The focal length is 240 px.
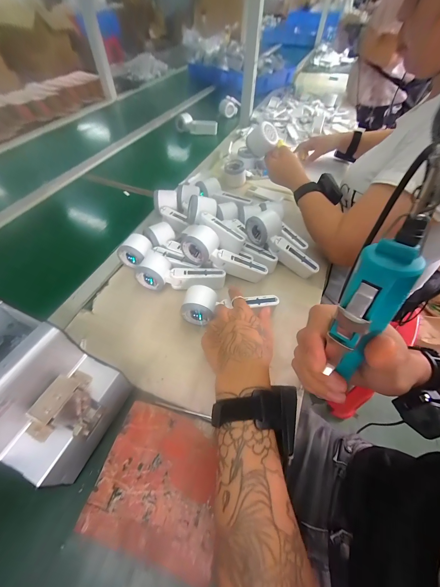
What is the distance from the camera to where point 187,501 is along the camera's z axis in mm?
256

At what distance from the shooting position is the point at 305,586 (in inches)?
6.64

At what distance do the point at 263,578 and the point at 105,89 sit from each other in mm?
1566

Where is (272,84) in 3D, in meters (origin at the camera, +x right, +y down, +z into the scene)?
(0.283, -1.135, 1.300)

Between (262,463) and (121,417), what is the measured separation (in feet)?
0.72

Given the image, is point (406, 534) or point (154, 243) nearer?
point (406, 534)

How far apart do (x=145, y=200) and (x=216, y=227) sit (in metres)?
0.33

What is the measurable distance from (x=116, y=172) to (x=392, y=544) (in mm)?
1378

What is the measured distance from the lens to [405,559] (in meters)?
0.30

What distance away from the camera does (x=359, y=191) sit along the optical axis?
476mm

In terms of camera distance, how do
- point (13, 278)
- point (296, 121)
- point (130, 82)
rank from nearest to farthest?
point (13, 278) → point (296, 121) → point (130, 82)

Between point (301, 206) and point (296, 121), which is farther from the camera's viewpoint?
point (296, 121)

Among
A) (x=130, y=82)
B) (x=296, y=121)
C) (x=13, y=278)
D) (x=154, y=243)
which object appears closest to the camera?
(x=154, y=243)

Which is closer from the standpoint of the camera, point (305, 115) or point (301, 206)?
point (301, 206)

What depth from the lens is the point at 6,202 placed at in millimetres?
1752

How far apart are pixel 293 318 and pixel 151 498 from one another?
332mm

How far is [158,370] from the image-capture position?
376 millimetres

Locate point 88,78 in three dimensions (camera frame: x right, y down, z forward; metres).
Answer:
(-0.606, -0.991, 1.103)

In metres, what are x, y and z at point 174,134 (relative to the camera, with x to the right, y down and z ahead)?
(-0.177, -0.621, 0.935)

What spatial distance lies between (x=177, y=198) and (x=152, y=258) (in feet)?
0.67

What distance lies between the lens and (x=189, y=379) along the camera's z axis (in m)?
0.37

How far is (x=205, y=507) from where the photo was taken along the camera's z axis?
0.25m

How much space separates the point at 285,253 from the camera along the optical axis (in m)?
0.47
